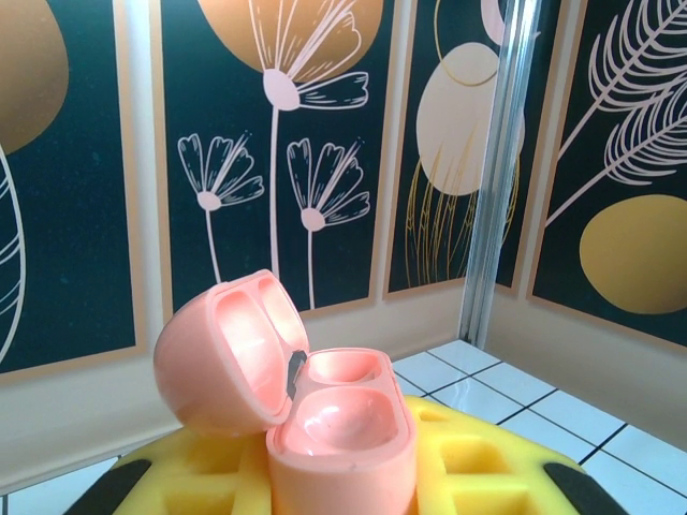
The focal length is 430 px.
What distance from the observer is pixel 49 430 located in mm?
454

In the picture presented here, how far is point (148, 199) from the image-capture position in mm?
455

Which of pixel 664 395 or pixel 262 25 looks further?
pixel 664 395

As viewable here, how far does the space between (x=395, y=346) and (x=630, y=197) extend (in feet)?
1.440

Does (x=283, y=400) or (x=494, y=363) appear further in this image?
(x=494, y=363)

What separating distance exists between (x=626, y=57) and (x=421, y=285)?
0.463m

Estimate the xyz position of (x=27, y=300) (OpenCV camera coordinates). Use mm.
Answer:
(-308, 40, 413)

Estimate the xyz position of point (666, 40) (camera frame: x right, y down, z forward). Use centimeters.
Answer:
(44.4, -30.0, 57.6)

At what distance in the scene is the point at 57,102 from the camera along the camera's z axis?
387 mm

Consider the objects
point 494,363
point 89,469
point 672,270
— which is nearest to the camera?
point 89,469

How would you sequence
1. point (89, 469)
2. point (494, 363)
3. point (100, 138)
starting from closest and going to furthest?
point (100, 138)
point (89, 469)
point (494, 363)

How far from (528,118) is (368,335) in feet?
1.540

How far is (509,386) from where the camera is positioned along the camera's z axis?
26.24 inches

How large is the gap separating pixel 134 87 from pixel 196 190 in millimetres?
120

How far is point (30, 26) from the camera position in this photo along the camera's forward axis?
0.363 meters

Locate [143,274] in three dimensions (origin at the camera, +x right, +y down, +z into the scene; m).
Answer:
(-0.221, 0.016, 0.472)

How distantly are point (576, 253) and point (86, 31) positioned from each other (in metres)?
0.729

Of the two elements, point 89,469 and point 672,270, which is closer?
point 89,469

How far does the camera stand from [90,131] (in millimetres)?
408

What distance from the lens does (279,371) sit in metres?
0.071

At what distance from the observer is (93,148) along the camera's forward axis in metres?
0.413

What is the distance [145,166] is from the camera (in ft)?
1.459

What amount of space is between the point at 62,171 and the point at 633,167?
73.5 cm
